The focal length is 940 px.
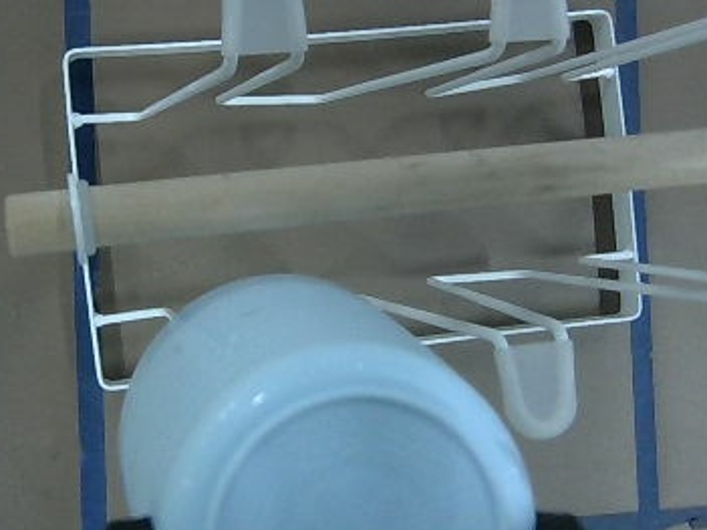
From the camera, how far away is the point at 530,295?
411 millimetres

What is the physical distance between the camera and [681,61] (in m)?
0.427

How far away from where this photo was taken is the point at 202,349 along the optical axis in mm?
169

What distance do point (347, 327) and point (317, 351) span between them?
0.044 feet

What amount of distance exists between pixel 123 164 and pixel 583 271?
0.662ft

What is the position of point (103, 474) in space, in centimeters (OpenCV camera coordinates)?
(-9.9, 8.3, 36.9)

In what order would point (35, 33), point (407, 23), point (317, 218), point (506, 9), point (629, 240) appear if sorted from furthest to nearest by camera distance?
point (629, 240), point (407, 23), point (35, 33), point (506, 9), point (317, 218)

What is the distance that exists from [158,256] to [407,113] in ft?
0.395

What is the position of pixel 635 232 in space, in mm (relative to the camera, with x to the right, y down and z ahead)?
(123, -14, 423)

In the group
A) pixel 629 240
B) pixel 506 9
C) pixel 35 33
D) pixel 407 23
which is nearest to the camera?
pixel 506 9

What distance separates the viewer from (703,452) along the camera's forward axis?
1.430ft

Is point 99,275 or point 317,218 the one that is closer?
point 317,218

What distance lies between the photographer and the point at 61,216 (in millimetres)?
193

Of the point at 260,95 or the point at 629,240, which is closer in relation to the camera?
the point at 260,95

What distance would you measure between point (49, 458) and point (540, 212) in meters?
0.228

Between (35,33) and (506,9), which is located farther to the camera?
(35,33)

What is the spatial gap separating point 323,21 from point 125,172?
0.103 meters

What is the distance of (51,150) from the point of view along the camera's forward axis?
0.359 metres

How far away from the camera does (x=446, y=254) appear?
401mm

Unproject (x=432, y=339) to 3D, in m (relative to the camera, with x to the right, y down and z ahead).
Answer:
(0.033, 0.031, 0.399)

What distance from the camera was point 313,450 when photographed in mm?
143

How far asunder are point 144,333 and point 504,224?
0.159 m

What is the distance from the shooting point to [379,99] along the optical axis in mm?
392
